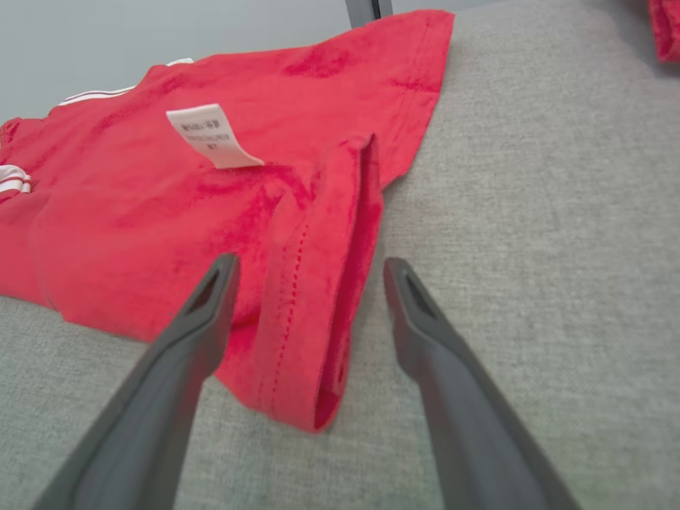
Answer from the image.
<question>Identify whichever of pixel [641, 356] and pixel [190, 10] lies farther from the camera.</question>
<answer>pixel [190, 10]</answer>
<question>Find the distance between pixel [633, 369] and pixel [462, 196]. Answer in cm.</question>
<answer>7.8</answer>
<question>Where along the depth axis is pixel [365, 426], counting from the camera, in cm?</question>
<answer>10.9</answer>
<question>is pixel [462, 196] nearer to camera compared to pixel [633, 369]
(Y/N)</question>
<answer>N</answer>
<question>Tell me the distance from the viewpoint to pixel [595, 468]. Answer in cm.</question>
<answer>9.2</answer>
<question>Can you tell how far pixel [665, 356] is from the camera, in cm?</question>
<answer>10.2</answer>
